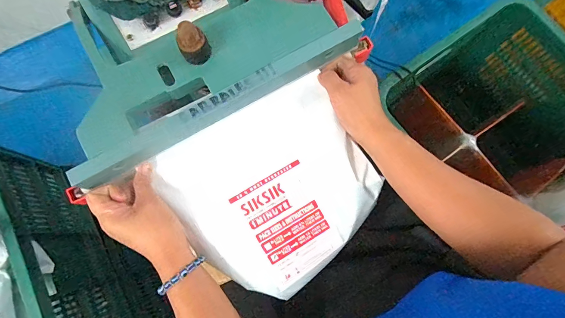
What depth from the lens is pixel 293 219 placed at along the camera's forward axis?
1.282 ft

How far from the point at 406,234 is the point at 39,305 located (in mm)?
524

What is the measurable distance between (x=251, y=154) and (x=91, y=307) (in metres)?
0.462

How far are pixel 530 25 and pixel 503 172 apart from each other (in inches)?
14.43

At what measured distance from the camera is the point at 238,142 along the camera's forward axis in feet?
1.356

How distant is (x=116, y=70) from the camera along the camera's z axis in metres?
0.367

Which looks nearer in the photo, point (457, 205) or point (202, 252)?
point (457, 205)

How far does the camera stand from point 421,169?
360 millimetres

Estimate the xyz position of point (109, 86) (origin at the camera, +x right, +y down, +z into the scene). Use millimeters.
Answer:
(-189, -79, 362)

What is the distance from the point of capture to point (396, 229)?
444 mm

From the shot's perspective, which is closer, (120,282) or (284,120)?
(284,120)

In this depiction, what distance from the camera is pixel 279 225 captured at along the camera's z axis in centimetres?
38.9

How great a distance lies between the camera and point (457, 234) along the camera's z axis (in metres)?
0.352

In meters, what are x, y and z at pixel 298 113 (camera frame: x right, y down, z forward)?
(0.019, -0.056, 0.410)

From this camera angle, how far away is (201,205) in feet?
1.285

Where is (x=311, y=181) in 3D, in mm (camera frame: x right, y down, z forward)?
(34, 27, 397)

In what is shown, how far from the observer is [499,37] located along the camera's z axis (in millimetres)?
689

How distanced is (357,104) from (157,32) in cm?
25.3

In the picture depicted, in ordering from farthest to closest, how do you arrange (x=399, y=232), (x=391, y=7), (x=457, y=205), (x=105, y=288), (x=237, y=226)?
(x=391, y=7), (x=105, y=288), (x=399, y=232), (x=237, y=226), (x=457, y=205)

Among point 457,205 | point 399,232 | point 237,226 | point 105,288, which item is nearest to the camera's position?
point 457,205

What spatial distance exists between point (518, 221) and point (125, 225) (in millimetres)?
402

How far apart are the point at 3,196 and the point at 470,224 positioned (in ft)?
2.145

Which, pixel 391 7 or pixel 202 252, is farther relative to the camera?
pixel 391 7
